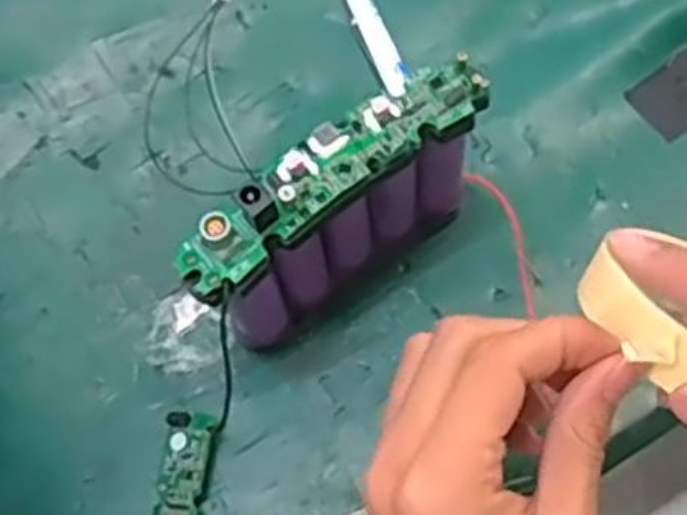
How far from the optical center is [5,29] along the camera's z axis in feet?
1.489

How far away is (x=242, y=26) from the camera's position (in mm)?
447

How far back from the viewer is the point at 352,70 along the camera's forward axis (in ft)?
1.405

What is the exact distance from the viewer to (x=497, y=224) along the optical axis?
39.8cm

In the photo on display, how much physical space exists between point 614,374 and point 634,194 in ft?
0.481

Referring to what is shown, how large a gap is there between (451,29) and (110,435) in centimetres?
22.3

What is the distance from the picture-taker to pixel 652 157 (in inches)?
16.03

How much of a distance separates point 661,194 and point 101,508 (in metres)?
0.256

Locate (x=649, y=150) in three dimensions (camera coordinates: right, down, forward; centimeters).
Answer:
(13.0, -4.5, 40.8)

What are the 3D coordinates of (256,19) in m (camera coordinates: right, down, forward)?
(-0.037, -0.105, 0.449)

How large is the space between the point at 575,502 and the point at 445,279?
142 millimetres

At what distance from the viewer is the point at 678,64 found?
42.2 centimetres

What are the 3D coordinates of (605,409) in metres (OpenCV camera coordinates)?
(0.076, 0.044, 0.275)

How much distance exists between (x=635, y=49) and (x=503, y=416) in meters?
0.224

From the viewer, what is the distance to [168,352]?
389 mm

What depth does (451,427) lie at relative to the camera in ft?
0.852

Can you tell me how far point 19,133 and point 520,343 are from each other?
0.259 m

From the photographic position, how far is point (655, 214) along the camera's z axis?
1.300 feet
